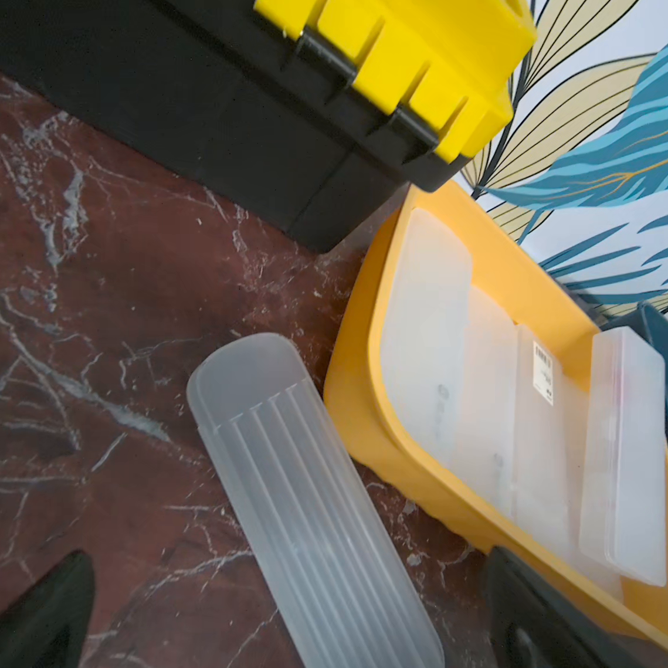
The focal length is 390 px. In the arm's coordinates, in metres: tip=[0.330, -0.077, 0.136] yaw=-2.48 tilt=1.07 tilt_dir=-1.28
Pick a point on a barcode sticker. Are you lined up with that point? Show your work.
Barcode sticker: pixel (544, 367)
Spot straight below the gripper: (145, 562)
Error right in the image: about 0.352 m
Error up in the image: about 0.158 m
Image right, in the arm's axes = (cos(yaw), sin(yaw)) = (cos(-2.48), sin(-2.48)) = (-0.789, -0.614)
Image up, in the arm's axes = (-sin(yaw), cos(yaw)) = (0.614, -0.789)
Move = error right * image right + error up * image up = 0.352 * (-0.789, -0.614) + 0.158 * (0.614, -0.789) = (-0.181, -0.341) m
New position = tip + move = (0.330, -0.077) + (-0.181, -0.341) = (0.149, -0.418) m
Distance to move = sqrt((-0.181)^2 + (-0.341)^2) = 0.386 m
Lined up (within 0.02 m)? 0.386 >= 0.02, so no
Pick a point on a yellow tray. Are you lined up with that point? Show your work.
Yellow tray: pixel (661, 614)
Spot straight below the gripper: (145, 562)
Error right in the image: about 0.389 m
Error up in the image: about -0.036 m
Image right, in the arm's axes = (cos(yaw), sin(yaw)) = (cos(-2.48), sin(-2.48)) = (-0.789, -0.614)
Image up, in the arm's axes = (-sin(yaw), cos(yaw)) = (0.614, -0.789)
Move = error right * image right + error up * image up = 0.389 * (-0.789, -0.614) + (-0.036) * (0.614, -0.789) = (-0.329, -0.210) m
New position = tip + move = (0.330, -0.077) + (-0.329, -0.210) = (0.001, -0.287) m
Distance to move = sqrt((-0.329)^2 + (-0.210)^2) = 0.390 m
Lined up (within 0.02 m)? 0.390 >= 0.02, so no
